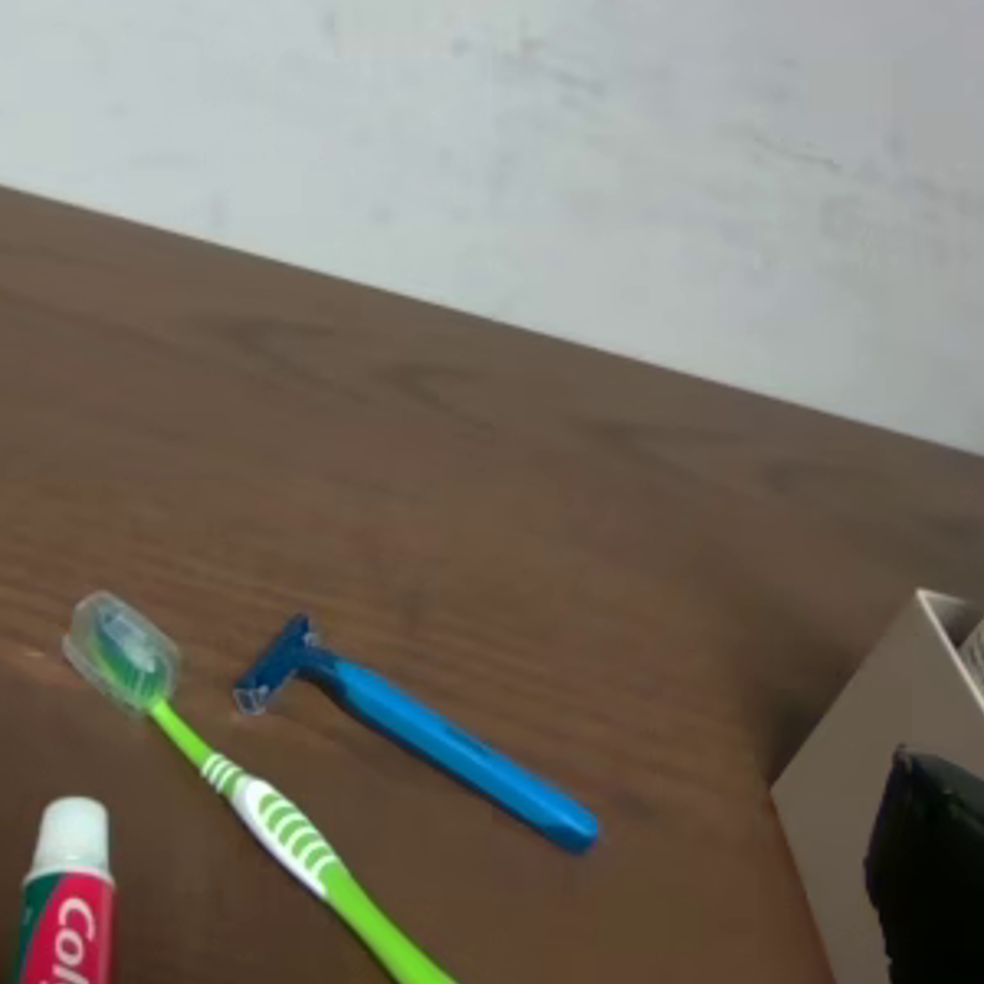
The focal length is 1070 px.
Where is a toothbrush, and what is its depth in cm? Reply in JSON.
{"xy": [119, 651], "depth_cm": 31.5}
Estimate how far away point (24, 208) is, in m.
0.588
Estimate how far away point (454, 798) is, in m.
0.320
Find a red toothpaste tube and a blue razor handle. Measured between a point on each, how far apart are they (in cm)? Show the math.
Red toothpaste tube: at (67, 887), depth ≈ 24.0 cm
Blue razor handle: at (375, 700), depth ≈ 32.7 cm
Gap across the image ≈ 7.5 cm
Depth gap = 32.7 - 24.0 = 8.7 cm
Distance = sqrt(gap across the image^2 + depth gap^2) = sqrt(7.5^2 + 8.7^2) = 11.5 cm
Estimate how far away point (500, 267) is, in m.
0.613
